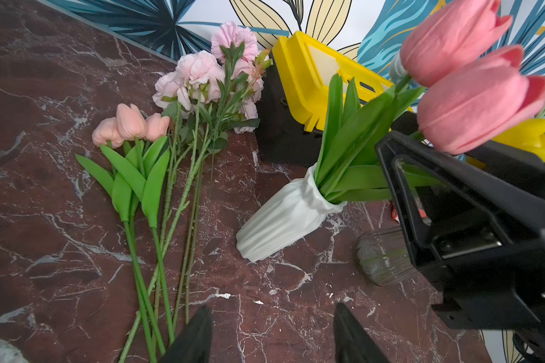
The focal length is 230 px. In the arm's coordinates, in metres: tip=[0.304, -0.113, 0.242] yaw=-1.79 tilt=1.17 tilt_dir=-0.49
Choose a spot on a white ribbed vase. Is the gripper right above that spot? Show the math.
White ribbed vase: at (285, 218)
Where the gripper would land: (165, 339)
Offset right in the picture: about 0.074 m
Offset up in the picture: about 0.101 m
Picture right, in the arm's axes = (cos(yaw), sin(yaw)) = (cos(-1.79), sin(-1.79)) = (-0.217, -0.976)
Picture up, in the arm's axes = (-sin(yaw), cos(yaw)) = (0.976, -0.217)
Move = offset right * picture right + offset up * picture up = 0.074 * (-0.217, -0.976) + 0.101 * (0.976, -0.217) = (0.083, -0.094) m
Goal = tip + move = (0.304, -0.113) + (0.083, -0.094) = (0.387, -0.207) m
Length of the move = sqrt(0.083^2 + (-0.094)^2) = 0.125 m
Lined up (within 0.02 m)? 0.125 >= 0.02, so no
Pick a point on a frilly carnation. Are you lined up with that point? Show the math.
Frilly carnation: at (232, 39)
Where the gripper would land: (165, 339)
Offset right in the picture: about -0.020 m (as if seen from straight overhead; perspective puts the point's pixel right of the landing spot)
Offset up in the picture: about 0.372 m
Picture right, in the arm's axes = (cos(yaw), sin(yaw)) = (cos(-1.79), sin(-1.79)) = (-0.217, -0.976)
Picture up, in the arm's axes = (-sin(yaw), cos(yaw)) = (0.976, -0.217)
Move = offset right * picture right + offset up * picture up = -0.020 * (-0.217, -0.976) + 0.372 * (0.976, -0.217) = (0.367, -0.061) m
Goal = tip + move = (0.304, -0.113) + (0.367, -0.061) = (0.671, -0.174) m
Length of the move = sqrt(0.367^2 + (-0.061)^2) = 0.372 m
Lined up (within 0.02 m)? 0.372 >= 0.02, so no
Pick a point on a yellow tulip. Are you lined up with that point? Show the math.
Yellow tulip: at (526, 137)
Where the gripper would land: (165, 339)
Offset right in the picture: about 0.132 m
Offset up in the picture: about 0.092 m
Picture right, in the arm's axes = (cos(yaw), sin(yaw)) = (cos(-1.79), sin(-1.79)) = (-0.217, -0.976)
Picture up, in the arm's axes = (-sin(yaw), cos(yaw)) = (0.976, -0.217)
Move = offset right * picture right + offset up * picture up = 0.132 * (-0.217, -0.976) + 0.092 * (0.976, -0.217) = (0.061, -0.149) m
Goal = tip + move = (0.304, -0.113) + (0.061, -0.149) = (0.365, -0.262) m
Length of the move = sqrt(0.061^2 + (-0.149)^2) = 0.161 m
Lined up (within 0.02 m)? 0.161 >= 0.02, so no
